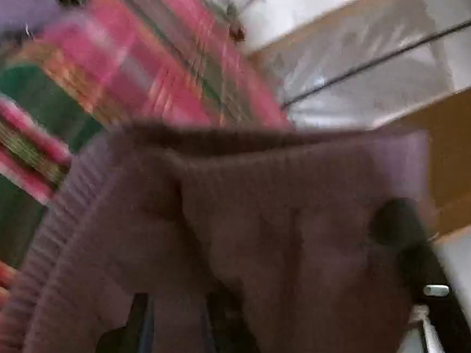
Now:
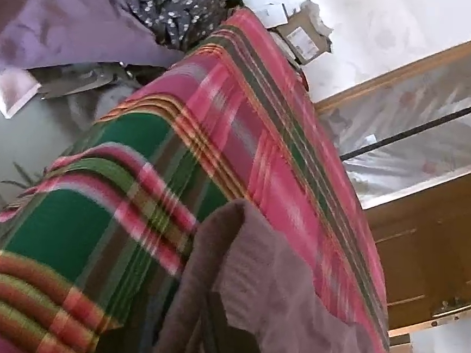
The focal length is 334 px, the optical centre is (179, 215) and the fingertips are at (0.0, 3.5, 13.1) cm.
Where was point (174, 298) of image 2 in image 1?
[41, 223]
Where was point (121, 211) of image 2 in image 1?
out of view
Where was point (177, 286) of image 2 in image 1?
[45, 211]
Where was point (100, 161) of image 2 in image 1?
out of view
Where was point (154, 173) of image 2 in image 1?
[20, 113]
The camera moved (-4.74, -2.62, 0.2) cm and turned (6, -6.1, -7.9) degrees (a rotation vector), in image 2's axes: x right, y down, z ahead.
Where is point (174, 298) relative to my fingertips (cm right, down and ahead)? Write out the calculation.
Same point in image 1: (41, 223)
Lens distortion: small
With the camera's turn undone = (41, 223) rotated by (-6, 6.1, 7.9) degrees = (78, 241)
Shift in x = 78 - 174 = -96 px
Pixels from centre = 78 - 179 = -101 px
Depth = (focal length * move right - pixels from centre * move ahead) / shift = (334 * (-4.74) - (-101) * 0.2) / (-96) = (-1583.16 - (-20.2)) / (-96) = -1562.96 / (-96) = 16.3 cm
Right of the camera = (x - centre x) * depth / focal length = (174 - 179) * 16.3 / 334 = -0.2 cm
Down from the camera = (y - centre y) * depth / focal length = (298 - 215) * 16.3 / 334 = 4.1 cm
From the fingertips = (right, down, depth) - fingertips = (-0.2, 4.1, 16.3) - (0.0, 3.5, 13.1) = (-0.2, 0.6, 3.2) cm
If I closed now, would that point be between the fingertips? no
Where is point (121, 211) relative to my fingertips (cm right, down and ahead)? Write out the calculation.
Same point in image 1: out of view, so can't triangulate
Depth by eye: about 14.6 cm
Right of the camera = (x - centre x) * depth / focal length = (121 - 179) * 14.6 / 334 = -2.5 cm
Down from the camera = (y - centre y) * depth / focal length = (211 - 215) * 14.6 / 334 = -0.2 cm
From the fingertips = (right, down, depth) - fingertips = (-2.5, -0.2, 14.6) - (0.0, 3.5, 13.1) = (-2.5, -3.7, 1.5) cm
If I closed now, would that point be between the fingertips? no
